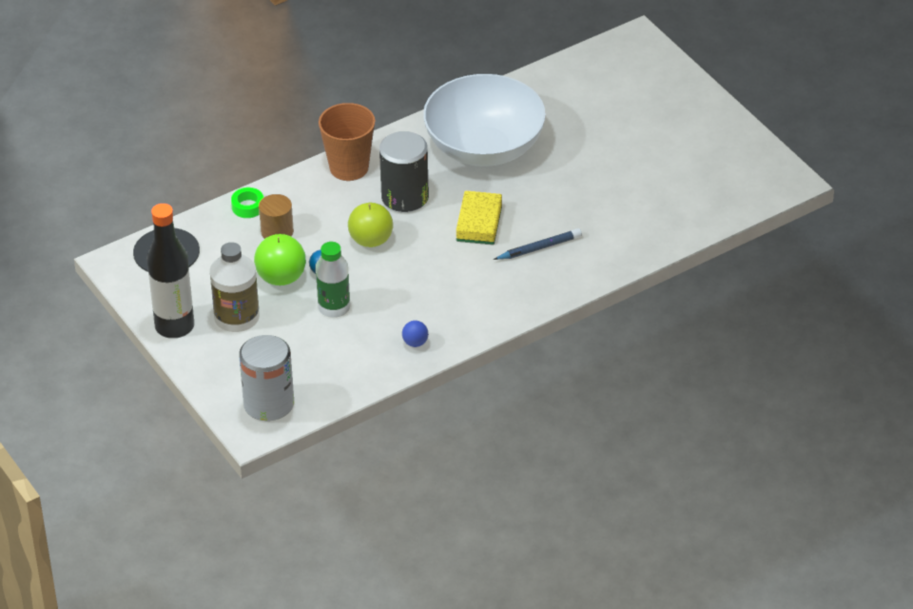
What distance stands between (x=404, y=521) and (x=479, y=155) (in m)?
0.775

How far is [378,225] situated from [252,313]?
9.71 inches

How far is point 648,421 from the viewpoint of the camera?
5.356 metres

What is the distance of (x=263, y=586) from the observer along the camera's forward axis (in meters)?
5.097

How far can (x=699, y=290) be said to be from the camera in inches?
220.00

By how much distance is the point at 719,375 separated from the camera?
17.826 ft

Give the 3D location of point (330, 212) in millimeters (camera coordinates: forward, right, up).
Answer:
(4724, -195, 142)

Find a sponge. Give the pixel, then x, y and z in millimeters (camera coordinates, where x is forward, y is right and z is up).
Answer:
[478,217], at (4673, 34, 133)

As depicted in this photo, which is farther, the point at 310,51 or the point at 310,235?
the point at 310,51

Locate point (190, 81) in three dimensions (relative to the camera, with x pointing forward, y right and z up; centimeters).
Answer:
(603.0, -52.6, 44.1)

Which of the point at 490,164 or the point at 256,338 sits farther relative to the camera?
the point at 490,164

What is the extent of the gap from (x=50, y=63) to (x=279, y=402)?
74.24 inches

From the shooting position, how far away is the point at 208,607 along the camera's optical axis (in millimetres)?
5066

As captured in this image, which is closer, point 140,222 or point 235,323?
point 235,323

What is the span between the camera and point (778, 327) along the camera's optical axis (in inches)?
217.19

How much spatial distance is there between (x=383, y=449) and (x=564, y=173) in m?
0.764

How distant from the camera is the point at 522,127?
4.837 m

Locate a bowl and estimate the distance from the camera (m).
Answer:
[484,119], 4.865 m

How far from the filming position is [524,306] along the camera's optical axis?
457.0cm
